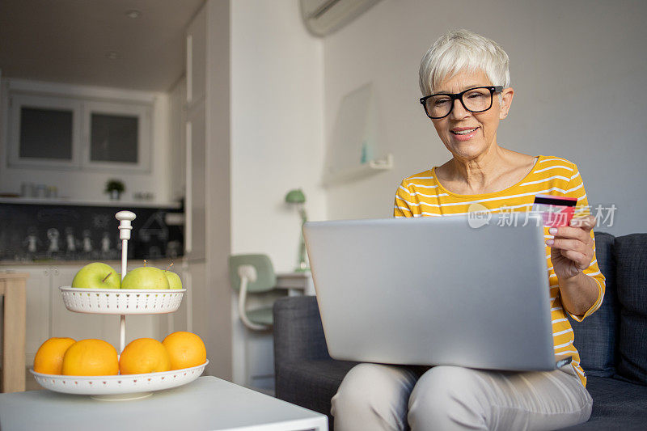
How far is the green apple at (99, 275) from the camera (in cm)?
104.1
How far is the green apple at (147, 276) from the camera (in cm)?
103.7
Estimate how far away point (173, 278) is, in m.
1.130
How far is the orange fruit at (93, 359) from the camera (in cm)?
100.7
